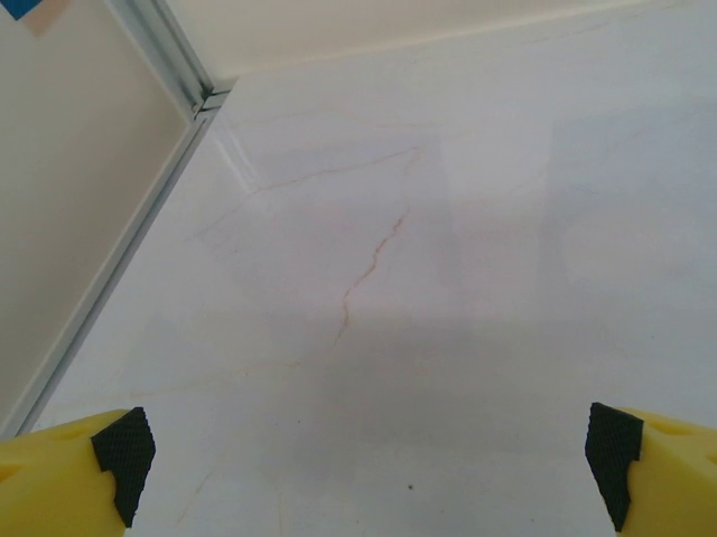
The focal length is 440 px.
Query: If I'm looking through this camera, how far away is the metal rail at (169, 46)?
Result: Roughly 46.4 centimeters
Query: What's the distance to pixel (545, 312) from the camera position?
Result: Roughly 21.9 centimeters
Query: Between the metal rail at (169, 46) and pixel (118, 379), how far is it?
Result: Roughly 36.6 centimeters
